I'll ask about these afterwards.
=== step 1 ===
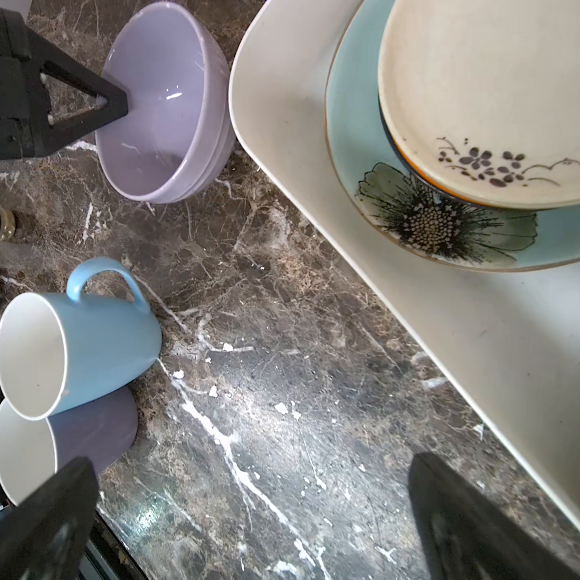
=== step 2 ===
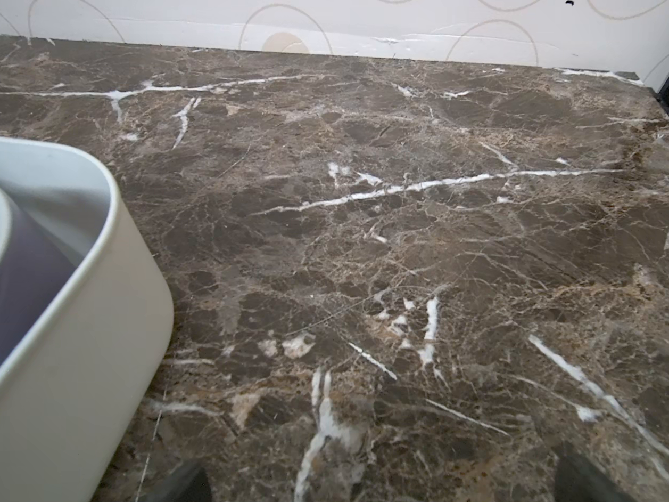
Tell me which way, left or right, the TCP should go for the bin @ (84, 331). Left, as far as I can tell.
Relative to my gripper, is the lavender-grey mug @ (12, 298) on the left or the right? Going by the photo, left.
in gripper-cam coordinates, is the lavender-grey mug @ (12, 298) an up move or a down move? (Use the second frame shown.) That's a move up.
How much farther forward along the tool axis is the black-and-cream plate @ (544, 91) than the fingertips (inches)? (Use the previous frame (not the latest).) 4.9 inches forward.
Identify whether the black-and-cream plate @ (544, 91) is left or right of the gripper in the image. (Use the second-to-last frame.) I'm going with right.
